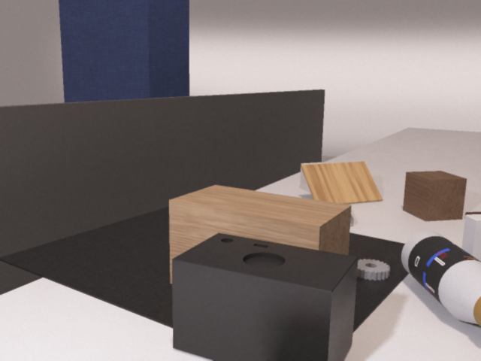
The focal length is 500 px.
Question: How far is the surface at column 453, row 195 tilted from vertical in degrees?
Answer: 0°

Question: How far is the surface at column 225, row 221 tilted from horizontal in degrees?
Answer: 90°

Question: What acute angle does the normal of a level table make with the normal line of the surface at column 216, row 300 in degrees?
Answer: 90°

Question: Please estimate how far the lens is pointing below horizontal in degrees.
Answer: 12°

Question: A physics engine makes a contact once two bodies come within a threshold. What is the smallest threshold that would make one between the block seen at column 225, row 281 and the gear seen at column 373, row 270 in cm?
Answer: 11.8 cm

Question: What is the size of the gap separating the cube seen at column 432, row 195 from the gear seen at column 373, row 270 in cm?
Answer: 19.8 cm

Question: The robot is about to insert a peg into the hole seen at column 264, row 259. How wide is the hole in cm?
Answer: 2.8 cm

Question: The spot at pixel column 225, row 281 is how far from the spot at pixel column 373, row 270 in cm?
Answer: 20.0 cm

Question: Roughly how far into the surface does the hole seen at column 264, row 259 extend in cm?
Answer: 0.3 cm

